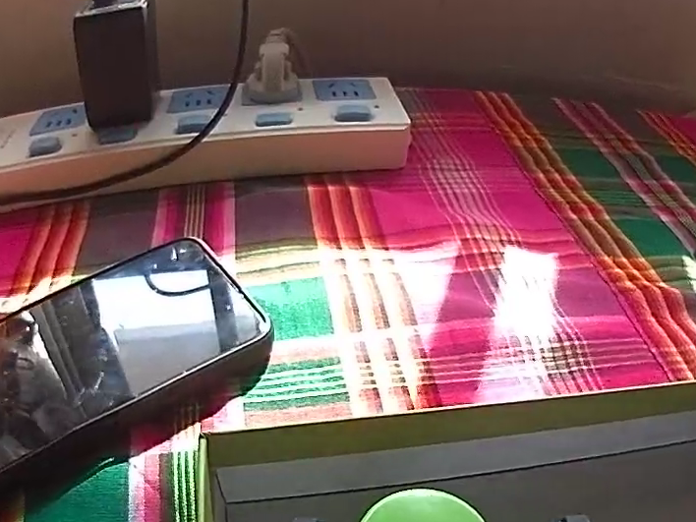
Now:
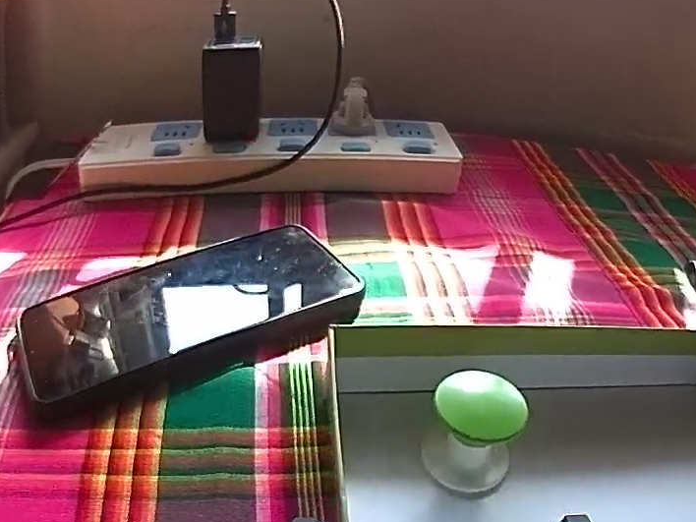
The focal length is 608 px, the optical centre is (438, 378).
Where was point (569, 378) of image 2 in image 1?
[552, 454]
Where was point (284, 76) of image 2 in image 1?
[188, 33]
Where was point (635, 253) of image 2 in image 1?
[633, 236]
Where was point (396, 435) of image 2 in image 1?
out of view
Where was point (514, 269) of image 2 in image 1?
[480, 275]
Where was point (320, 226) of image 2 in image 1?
[227, 230]
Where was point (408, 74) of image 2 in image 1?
[348, 19]
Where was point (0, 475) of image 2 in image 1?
out of view
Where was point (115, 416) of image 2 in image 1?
out of view
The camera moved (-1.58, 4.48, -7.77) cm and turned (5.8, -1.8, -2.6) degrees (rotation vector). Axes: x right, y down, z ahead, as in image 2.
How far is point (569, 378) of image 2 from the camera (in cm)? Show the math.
In image 1: (552, 454)
Lens distortion: small
Without the rotation = (552, 454) rotated by (-5.8, 1.8, 2.6) degrees = (569, 524)
Disparity in y = 524 - 378 = 146 px
Pixels from centre = 524 - 378 = 146 px
Depth = (focal length · move down - pixels from centre · move ahead) / disparity = (608 · 4.48 - 146 · (-7.77)) / 146 = (2723.84 - (-1134.42)) / 146 = 3858.26 / 146 = 26.4 cm
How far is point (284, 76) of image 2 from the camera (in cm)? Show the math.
In image 1: (188, 33)
Lens distortion: too large to triangulate
Depth ≈ 46.9 cm
